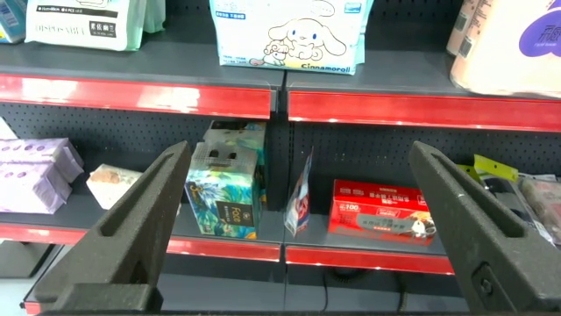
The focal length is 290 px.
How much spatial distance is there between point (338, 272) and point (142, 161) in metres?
0.748

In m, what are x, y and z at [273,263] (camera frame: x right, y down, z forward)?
(-0.028, 0.366, 1.043)

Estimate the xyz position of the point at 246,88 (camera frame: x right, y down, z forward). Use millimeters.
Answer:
(-46, -101, 389)

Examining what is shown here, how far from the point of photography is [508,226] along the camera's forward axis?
83mm

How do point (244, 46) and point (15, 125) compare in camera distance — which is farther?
point (15, 125)

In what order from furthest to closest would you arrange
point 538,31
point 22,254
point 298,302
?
point 22,254 > point 298,302 > point 538,31

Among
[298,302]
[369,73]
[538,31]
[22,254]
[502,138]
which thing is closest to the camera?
[538,31]

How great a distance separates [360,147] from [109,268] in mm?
767

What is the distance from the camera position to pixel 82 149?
2.909 feet

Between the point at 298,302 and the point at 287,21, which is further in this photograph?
the point at 298,302

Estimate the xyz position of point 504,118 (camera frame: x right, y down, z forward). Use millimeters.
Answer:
(296, -59, 379)

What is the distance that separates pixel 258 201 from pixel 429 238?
397 millimetres

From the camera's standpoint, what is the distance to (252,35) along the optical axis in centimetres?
39.0

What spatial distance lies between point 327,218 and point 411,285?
1.682 feet

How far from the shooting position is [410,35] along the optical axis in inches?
20.90

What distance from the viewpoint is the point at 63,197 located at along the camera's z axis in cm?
77.3

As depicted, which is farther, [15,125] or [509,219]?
[15,125]

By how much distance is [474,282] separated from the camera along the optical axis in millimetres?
86

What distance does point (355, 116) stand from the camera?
38.7cm

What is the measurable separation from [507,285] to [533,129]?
16.57 inches

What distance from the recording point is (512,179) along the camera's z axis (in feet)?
2.553

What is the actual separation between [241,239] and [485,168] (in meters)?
0.659

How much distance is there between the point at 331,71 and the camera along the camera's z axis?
413 millimetres
